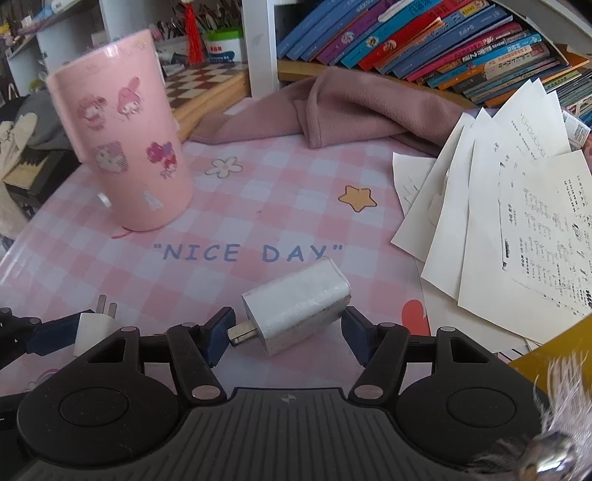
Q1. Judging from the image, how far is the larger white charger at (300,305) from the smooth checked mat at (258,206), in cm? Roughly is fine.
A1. 15 centimetres.

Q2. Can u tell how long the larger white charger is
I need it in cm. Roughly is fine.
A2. 6 centimetres.

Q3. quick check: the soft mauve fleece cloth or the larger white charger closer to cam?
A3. The larger white charger.

